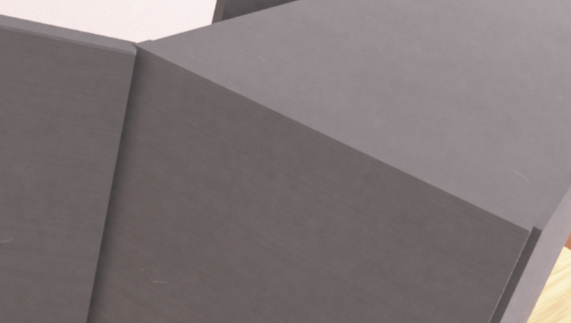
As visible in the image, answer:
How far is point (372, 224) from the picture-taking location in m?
0.33

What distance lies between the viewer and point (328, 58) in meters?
0.41

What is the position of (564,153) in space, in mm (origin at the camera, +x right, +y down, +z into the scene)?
(124, -3, 375)

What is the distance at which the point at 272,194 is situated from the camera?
34.6 cm

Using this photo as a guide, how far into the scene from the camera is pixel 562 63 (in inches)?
20.02

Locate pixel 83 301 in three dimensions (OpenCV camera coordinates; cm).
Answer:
(-9.8, 6.8, 40.8)

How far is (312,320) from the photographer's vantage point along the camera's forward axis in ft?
1.16

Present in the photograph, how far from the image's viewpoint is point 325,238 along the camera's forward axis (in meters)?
0.34

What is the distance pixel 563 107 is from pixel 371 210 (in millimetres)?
161

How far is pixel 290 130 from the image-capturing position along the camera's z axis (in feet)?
1.09

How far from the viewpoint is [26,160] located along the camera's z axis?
1.213 feet

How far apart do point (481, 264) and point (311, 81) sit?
11.5cm

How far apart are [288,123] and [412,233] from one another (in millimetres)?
65

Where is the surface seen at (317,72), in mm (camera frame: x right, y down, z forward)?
(15, -41, 386)

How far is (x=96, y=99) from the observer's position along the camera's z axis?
1.179ft

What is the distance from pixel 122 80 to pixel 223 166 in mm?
56
